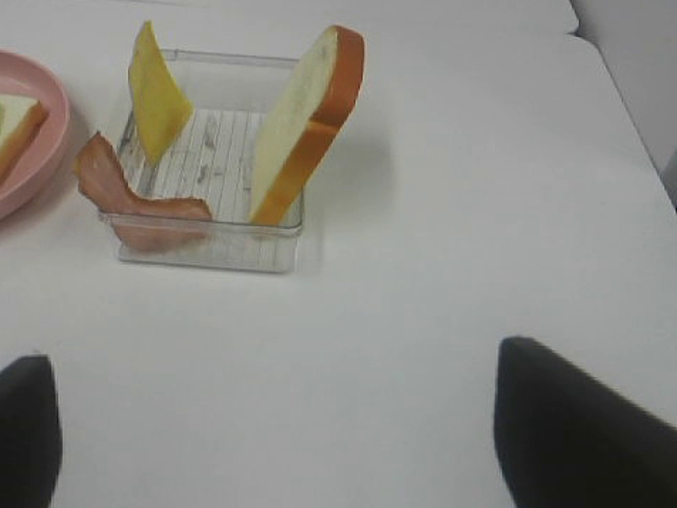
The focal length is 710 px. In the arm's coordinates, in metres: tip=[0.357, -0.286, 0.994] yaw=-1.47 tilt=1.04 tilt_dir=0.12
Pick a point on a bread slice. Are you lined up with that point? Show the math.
Bread slice: at (316, 101)
Spot straight below the gripper: below the picture
Offset right in the picture ≈ 0.030 m
Offset up in the picture ≈ 0.270 m
Picture right, in the arm's axes = (cos(yaw), sin(yaw)) = (cos(-1.47), sin(-1.47)) = (0.101, -0.995)
Picture up, in the arm's axes = (-sin(yaw), cos(yaw)) = (0.995, 0.101)
Move = offset right × picture right + offset up × picture up = 0.030 × (0.101, -0.995) + 0.270 × (0.995, 0.101) = (0.272, -0.003) m
Target = tip + move = (0.357, -0.286) + (0.272, -0.003) = (0.629, -0.289) m
Distance to move = √(0.272² + (-0.003)²) = 0.272 m
Lined up (within 0.02 m)? 0.272 ≥ 0.02, so no
